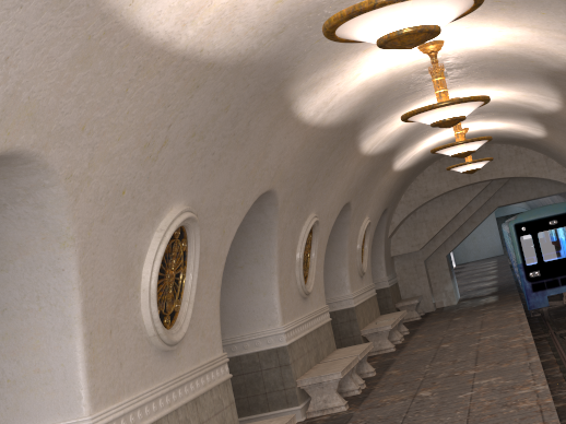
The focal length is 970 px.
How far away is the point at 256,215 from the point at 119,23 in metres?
6.68

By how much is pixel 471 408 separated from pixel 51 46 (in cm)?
715

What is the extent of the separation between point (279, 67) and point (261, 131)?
1245 mm

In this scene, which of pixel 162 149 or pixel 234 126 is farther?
pixel 234 126

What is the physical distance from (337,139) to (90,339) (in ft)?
21.6

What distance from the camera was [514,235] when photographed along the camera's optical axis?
2360 centimetres

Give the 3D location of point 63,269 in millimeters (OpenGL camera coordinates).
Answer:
(-1452, -375, -6678)

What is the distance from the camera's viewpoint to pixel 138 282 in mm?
7834

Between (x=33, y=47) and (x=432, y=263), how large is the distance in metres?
22.9

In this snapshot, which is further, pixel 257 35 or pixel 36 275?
pixel 257 35

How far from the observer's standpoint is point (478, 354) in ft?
49.6

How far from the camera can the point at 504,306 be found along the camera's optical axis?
22.7 meters

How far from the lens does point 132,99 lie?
21.2 ft

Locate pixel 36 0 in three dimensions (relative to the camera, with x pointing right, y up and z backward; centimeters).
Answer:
(-118, 102, -473)

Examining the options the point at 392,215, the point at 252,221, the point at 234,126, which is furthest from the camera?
the point at 392,215

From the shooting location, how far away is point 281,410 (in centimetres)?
1269

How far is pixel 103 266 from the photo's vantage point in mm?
7115

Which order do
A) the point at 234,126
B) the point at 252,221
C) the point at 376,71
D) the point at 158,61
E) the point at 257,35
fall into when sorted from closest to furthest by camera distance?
the point at 158,61
the point at 257,35
the point at 234,126
the point at 376,71
the point at 252,221

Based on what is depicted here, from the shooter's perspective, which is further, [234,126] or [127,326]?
[234,126]

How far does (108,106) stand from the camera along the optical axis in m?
6.21

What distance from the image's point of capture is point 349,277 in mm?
18604

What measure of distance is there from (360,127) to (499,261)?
3876 cm

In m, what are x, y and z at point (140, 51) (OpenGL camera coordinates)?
(-0.88, 1.00, -6.08)
